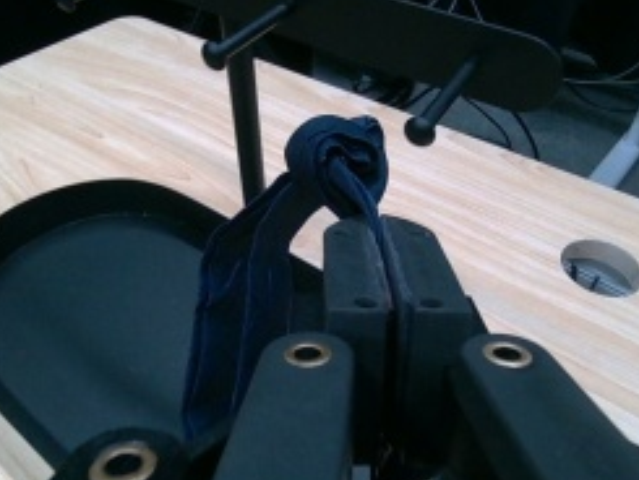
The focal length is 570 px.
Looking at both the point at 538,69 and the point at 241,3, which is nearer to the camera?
the point at 538,69

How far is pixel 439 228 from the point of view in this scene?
0.381m

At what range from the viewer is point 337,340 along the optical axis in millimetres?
75

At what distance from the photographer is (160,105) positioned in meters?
0.497

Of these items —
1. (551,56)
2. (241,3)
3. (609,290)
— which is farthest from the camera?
(609,290)

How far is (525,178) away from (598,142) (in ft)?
4.341

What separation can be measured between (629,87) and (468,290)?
172.6cm

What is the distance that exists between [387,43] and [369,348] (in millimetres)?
128

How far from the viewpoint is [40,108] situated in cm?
49.5

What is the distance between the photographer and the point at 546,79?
0.160 meters

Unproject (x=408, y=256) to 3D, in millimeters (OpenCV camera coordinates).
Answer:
(15, 3, 94)

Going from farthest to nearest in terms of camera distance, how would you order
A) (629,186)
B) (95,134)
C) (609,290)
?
(629,186) → (95,134) → (609,290)

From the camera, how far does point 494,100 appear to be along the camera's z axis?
6.79 inches

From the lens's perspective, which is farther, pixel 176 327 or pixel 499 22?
pixel 499 22

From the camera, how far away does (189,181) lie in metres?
0.419

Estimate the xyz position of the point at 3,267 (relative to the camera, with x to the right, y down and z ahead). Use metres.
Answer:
(-0.196, 0.017, 0.353)

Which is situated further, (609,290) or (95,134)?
(95,134)

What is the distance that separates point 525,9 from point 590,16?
346 millimetres

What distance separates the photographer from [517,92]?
16.7 cm

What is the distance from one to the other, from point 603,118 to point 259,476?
184.2cm

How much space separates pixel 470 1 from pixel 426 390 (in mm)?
1887

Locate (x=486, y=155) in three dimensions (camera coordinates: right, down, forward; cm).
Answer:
(13.0, -6.6, 44.0)

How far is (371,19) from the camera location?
178mm
